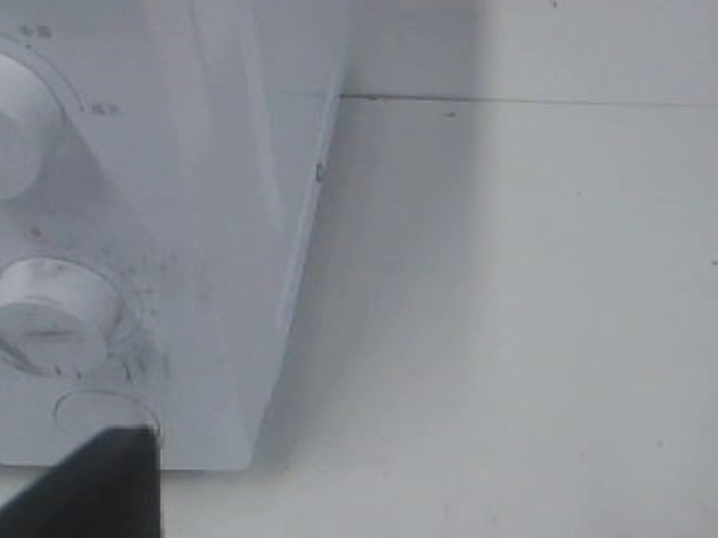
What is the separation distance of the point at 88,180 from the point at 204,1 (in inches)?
2.37

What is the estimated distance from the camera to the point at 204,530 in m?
0.41

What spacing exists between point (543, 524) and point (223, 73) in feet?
0.66

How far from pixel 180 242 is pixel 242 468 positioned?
11.6cm

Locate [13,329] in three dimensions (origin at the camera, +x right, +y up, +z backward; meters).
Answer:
(-0.100, -0.017, -0.328)

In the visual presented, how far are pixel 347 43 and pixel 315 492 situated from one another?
0.29m

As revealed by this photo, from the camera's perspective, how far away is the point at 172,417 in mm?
382

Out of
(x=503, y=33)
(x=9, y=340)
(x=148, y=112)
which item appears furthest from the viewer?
(x=503, y=33)

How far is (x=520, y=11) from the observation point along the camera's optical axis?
2.082 feet

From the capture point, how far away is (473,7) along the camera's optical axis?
0.64 meters

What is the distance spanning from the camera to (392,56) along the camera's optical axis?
0.61 meters

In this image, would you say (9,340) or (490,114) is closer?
(9,340)

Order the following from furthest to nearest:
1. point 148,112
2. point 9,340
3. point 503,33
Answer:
point 503,33 > point 9,340 > point 148,112

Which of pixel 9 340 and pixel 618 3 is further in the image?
pixel 618 3

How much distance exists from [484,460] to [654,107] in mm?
246

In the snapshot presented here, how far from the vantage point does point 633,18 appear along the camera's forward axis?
623 mm

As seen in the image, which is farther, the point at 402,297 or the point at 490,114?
the point at 490,114

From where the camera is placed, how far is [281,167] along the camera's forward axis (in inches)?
16.75

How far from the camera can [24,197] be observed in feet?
1.02

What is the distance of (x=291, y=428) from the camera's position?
435mm

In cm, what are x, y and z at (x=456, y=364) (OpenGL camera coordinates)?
(4.1, -4.0, -45.0)

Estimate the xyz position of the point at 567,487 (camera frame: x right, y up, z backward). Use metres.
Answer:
(0.079, -0.084, -0.405)
